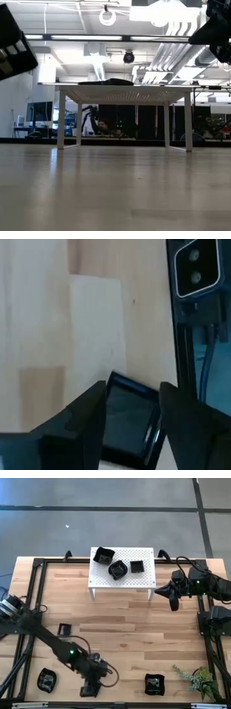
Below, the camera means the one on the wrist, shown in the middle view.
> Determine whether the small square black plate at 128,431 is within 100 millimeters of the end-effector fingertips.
Yes.
